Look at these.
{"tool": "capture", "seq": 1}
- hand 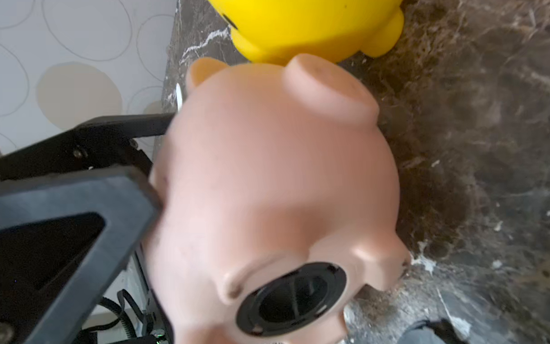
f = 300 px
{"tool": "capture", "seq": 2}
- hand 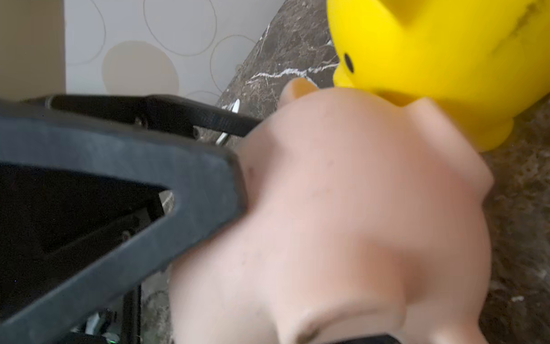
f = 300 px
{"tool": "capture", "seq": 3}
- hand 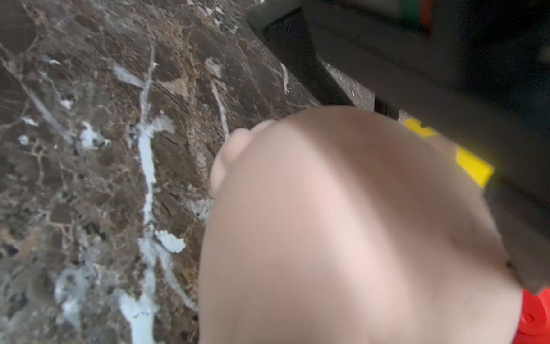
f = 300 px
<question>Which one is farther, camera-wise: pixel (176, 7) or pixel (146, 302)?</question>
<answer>Pixel (176, 7)</answer>
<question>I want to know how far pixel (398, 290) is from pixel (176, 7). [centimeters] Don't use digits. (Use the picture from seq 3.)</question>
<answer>Twenty-three centimetres</answer>
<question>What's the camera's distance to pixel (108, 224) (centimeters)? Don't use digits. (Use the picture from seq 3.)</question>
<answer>Thirteen centimetres</answer>
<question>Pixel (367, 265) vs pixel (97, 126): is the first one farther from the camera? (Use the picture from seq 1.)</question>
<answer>No</answer>
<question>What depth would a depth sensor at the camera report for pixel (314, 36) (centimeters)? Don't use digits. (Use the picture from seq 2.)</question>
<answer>Thirty-six centimetres</answer>
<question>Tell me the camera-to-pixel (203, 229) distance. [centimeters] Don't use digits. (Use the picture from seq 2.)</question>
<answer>Seven centimetres</answer>
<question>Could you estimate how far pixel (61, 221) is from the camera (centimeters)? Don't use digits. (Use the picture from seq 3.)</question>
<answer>Thirteen centimetres</answer>
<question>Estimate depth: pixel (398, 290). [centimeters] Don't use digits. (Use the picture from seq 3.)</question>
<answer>Seven centimetres</answer>
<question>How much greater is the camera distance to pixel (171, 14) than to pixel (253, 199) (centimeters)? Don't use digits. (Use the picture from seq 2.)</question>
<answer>Forty-five centimetres</answer>
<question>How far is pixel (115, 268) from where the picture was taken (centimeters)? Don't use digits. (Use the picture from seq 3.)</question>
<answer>Twelve centimetres</answer>
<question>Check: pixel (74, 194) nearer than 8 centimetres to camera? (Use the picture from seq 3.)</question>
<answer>No</answer>
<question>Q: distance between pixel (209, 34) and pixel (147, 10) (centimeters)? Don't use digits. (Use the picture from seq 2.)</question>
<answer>Nine centimetres</answer>
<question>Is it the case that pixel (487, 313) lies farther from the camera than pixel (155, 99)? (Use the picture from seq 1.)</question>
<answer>No</answer>
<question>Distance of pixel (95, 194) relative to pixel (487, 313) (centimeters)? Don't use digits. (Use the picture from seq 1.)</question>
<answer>Fourteen centimetres</answer>
